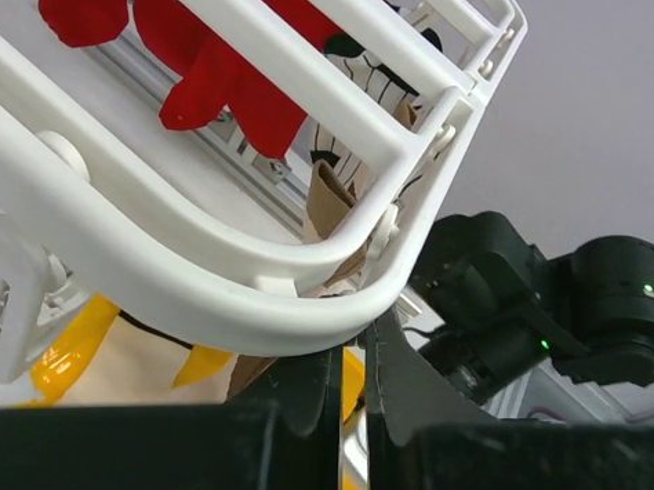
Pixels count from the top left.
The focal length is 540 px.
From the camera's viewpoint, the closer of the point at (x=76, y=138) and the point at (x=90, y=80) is the point at (x=76, y=138).
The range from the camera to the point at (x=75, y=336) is 467 mm.
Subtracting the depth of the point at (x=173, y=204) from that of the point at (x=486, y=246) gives 192 mm.
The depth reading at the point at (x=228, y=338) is 97 mm.
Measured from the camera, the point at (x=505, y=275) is 305 mm away.
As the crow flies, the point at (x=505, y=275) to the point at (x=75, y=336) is 361 mm.
